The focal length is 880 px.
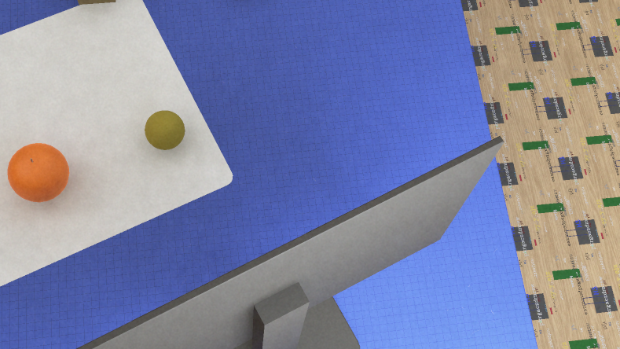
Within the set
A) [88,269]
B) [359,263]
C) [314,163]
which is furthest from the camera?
[314,163]

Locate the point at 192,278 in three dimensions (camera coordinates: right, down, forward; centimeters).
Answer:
(-16.5, 14.7, 123.8)

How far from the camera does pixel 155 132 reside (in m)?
1.262

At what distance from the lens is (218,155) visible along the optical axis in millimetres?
1313

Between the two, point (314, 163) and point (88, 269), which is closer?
point (88, 269)

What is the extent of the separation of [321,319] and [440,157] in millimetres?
315

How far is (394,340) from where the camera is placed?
1224 millimetres

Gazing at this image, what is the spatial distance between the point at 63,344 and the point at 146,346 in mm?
371

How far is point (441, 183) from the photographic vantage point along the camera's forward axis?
0.905m

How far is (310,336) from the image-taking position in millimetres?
1209

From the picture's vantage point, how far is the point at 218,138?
132.3cm

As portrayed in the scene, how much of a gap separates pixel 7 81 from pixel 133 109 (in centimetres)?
19.8

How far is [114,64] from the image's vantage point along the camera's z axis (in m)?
1.358

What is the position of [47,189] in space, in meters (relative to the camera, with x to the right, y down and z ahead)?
(-0.363, 0.020, 1.213)

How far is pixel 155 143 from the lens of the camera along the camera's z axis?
4.174ft

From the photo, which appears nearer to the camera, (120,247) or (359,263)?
(359,263)

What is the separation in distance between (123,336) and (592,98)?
1.706m
